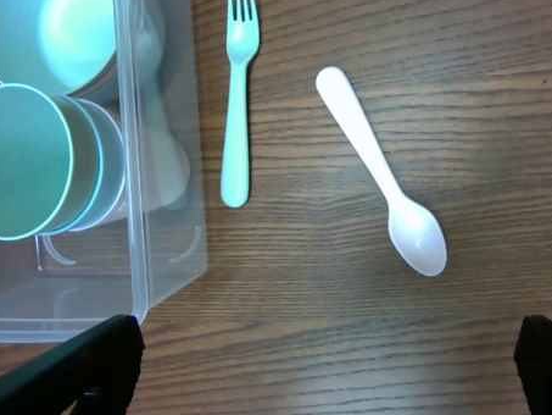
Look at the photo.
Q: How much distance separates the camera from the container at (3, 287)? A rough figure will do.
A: approximately 35 cm
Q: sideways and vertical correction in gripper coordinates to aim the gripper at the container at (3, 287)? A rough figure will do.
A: left 29 cm / down 15 cm
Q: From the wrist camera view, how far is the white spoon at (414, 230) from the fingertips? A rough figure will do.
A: approximately 18 cm
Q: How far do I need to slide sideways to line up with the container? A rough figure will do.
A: left 29 cm
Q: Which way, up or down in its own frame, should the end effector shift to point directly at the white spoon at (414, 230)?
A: down
